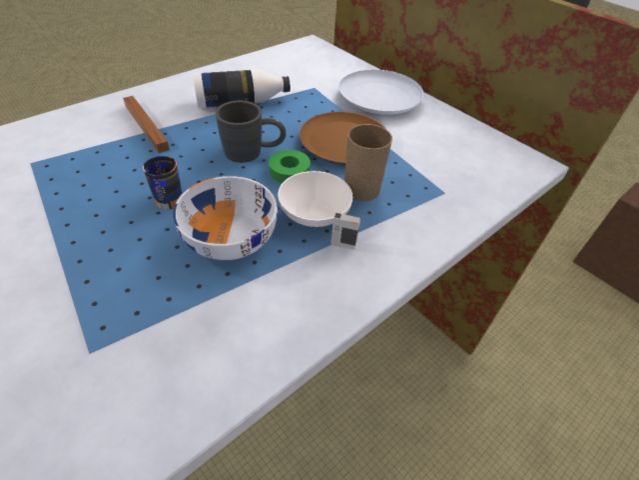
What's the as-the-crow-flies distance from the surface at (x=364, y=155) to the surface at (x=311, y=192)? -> around 10.9 cm
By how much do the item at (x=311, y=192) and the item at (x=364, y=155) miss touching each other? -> around 1.1 cm
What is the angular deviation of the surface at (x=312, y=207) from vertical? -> around 90 degrees
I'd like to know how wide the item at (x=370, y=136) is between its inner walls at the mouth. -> around 6.1 cm
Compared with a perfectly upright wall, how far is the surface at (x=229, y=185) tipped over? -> around 6 degrees
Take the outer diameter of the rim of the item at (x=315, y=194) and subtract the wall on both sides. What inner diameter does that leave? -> around 10.5 cm
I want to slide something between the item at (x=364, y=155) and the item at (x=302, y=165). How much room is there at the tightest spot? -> around 6.1 cm
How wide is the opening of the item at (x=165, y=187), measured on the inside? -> around 4.3 cm
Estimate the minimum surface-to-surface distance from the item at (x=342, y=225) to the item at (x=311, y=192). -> around 0.6 cm
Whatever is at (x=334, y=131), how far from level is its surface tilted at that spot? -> around 0 degrees
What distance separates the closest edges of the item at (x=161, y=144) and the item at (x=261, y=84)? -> around 9.1 cm
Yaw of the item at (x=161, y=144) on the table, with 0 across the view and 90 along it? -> around 55 degrees
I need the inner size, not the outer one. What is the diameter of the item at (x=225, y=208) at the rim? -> around 12.9 cm
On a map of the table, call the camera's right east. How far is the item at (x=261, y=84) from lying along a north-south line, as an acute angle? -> around 73 degrees
